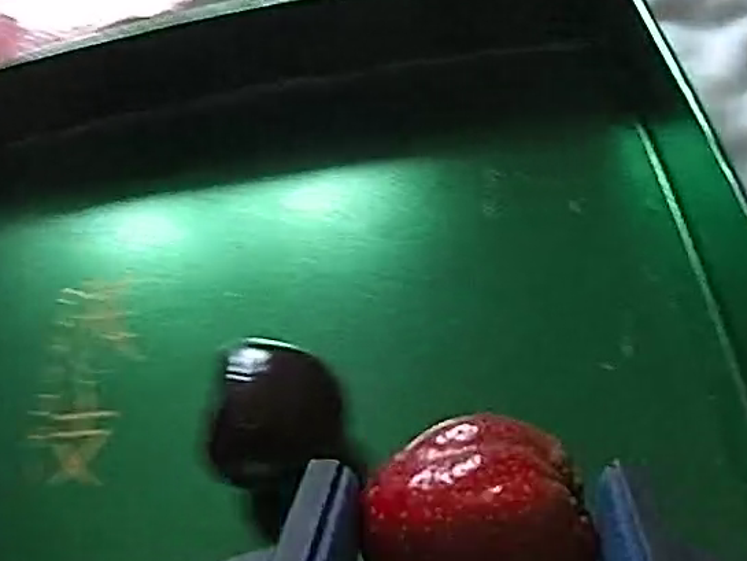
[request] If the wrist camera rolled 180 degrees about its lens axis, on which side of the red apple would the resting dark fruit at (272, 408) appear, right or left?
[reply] right
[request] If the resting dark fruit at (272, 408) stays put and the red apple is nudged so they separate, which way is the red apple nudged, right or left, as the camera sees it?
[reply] right
